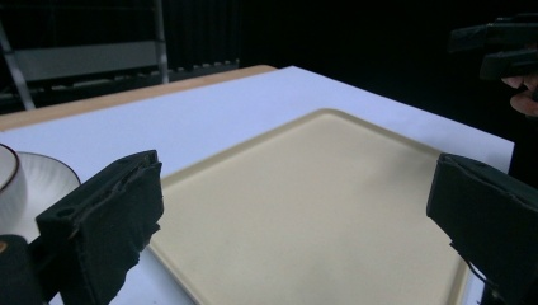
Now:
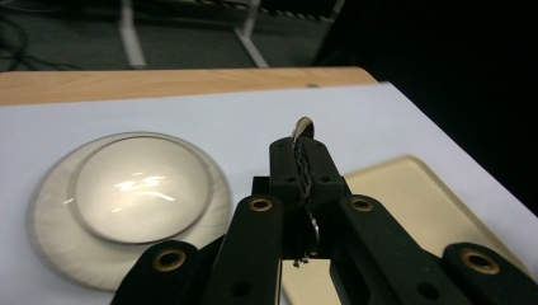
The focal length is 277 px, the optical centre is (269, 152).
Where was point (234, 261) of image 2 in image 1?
on the gripper
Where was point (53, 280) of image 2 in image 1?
out of view
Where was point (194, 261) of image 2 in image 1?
on the gripper
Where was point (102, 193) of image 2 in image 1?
out of view
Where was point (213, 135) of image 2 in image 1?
[76, 148]
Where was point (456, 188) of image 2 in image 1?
[381, 123]
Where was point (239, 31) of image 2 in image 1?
hidden
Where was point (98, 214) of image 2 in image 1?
out of view
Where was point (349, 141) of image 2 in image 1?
[254, 115]
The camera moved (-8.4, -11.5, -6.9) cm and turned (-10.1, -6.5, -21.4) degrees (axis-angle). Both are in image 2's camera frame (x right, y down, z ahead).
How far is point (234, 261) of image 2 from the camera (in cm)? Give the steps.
Match in image 1: it moves with the camera, so can't triangulate
Depth by eye: about 5.5 cm
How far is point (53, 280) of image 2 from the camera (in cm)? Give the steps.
Match in image 1: out of view, so can't triangulate
Depth by eye: about 23.7 cm
